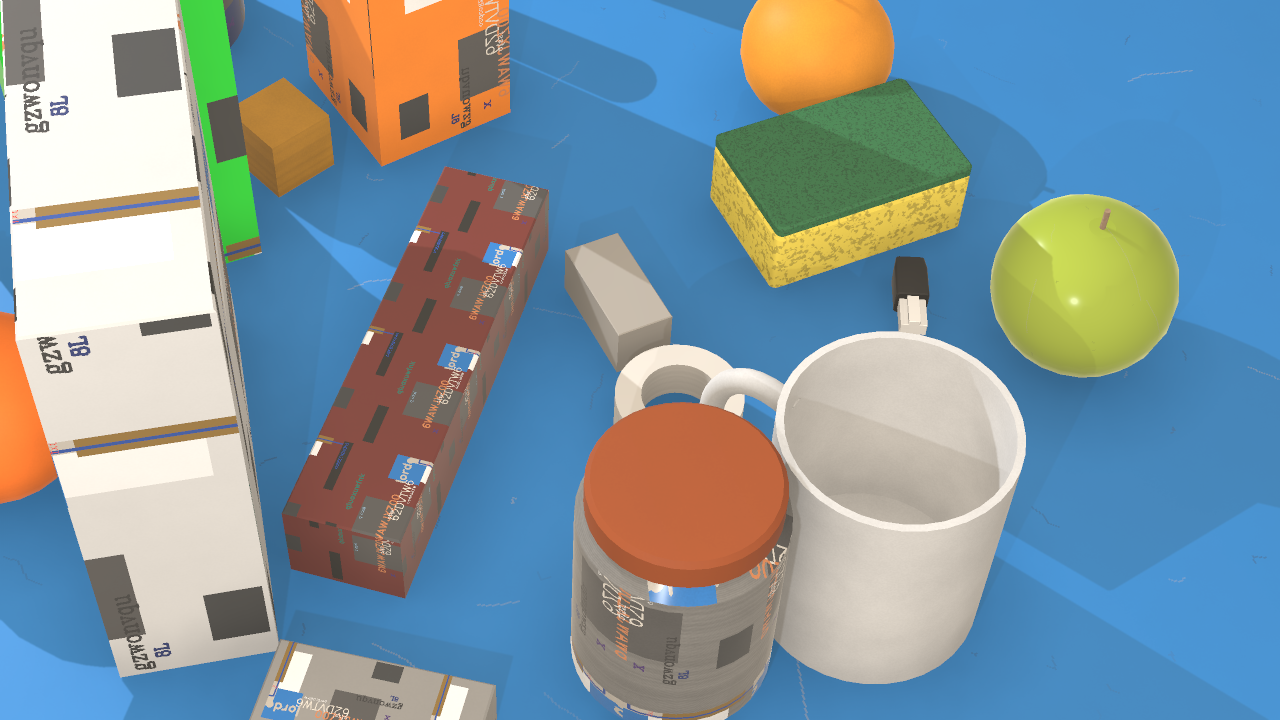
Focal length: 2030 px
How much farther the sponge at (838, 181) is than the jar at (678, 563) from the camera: 21.5 centimeters.
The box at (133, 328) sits 62.0 centimeters from the camera.
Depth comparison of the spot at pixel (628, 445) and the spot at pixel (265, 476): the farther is the spot at pixel (265, 476).
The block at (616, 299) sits 86.4 centimeters from the camera.
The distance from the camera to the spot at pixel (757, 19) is 93.9 centimeters.
